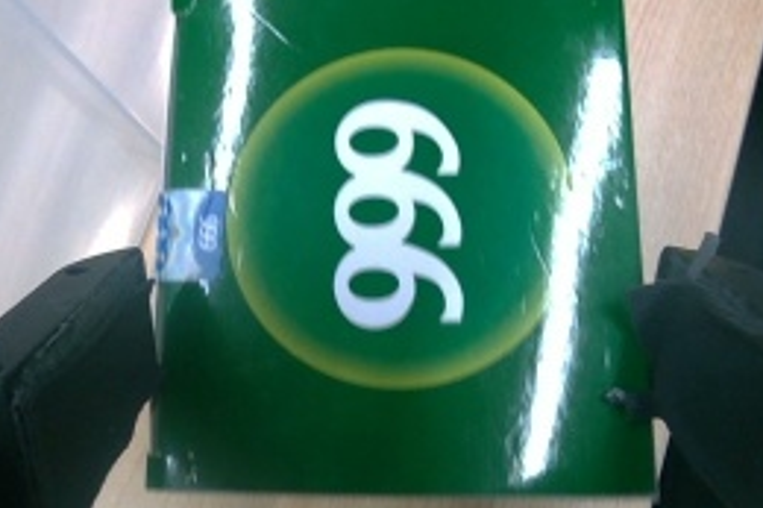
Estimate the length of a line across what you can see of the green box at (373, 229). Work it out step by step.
Physical size ≈ 8.1 cm
Edge pixels: (159, 229), (635, 229)
Apparent size = 635 - 159 = 476 px
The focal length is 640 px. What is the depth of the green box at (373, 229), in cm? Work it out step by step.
Distance = focal length × physical size / apparent size = 640 × 8.1 / 476 = 10.9 cm
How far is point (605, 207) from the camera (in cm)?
10.4
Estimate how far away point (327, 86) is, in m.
0.11
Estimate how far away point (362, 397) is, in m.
0.10
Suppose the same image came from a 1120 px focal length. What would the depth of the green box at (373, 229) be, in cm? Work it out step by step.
Distance = focal length × physical size / apparent size = 1120 × 8.1 / 476 = 19.1 cm
